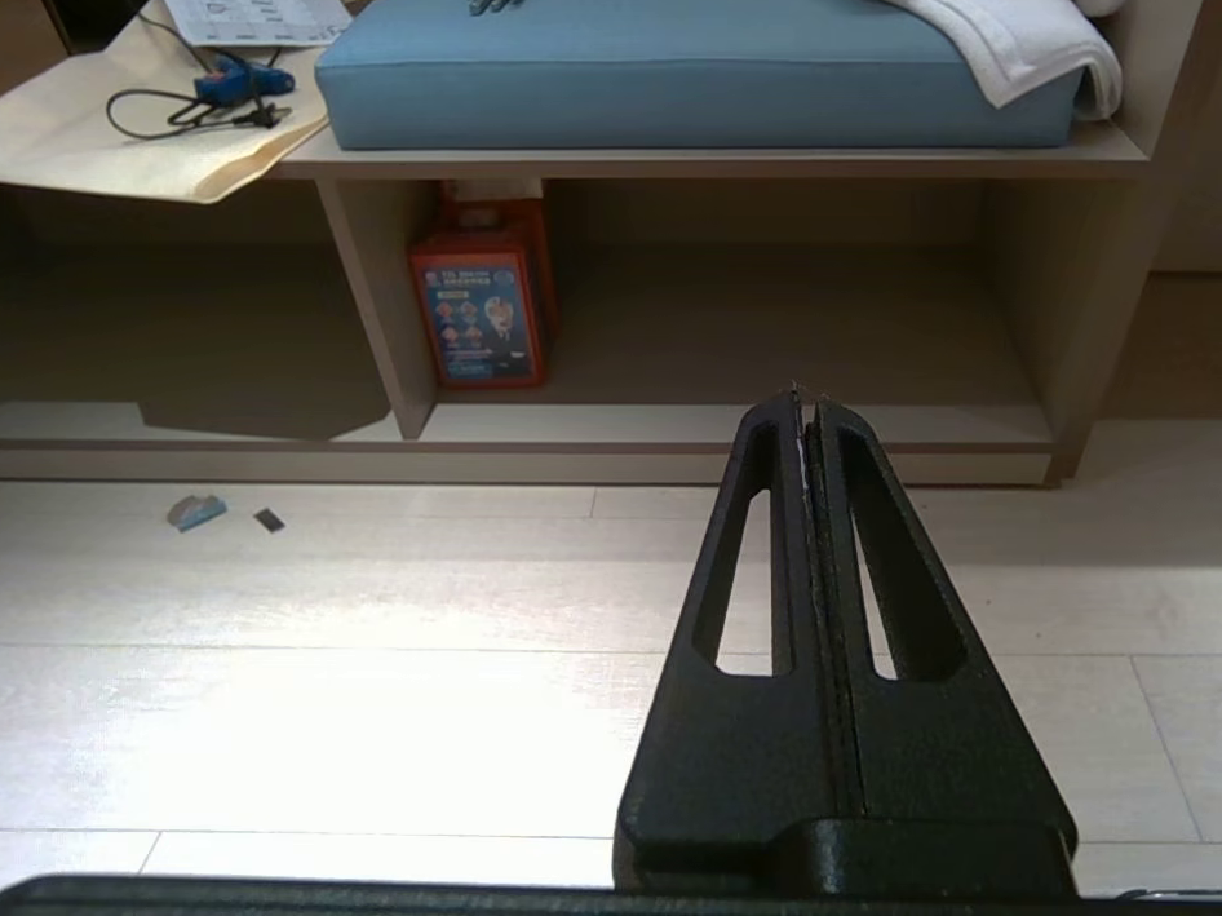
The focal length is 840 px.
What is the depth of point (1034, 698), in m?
0.841
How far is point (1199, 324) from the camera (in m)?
1.317
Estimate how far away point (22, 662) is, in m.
0.877
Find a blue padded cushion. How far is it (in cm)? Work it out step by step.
Pixel: (620, 65)
Edge pixels: (319, 67), (966, 67)
Size in the image = 966 - 319 = 647 px
Actual size ≈ 59.1 cm
Distance = focal length · actual size / size in the image = 840 · 59.1 / 647 = 76.7 cm
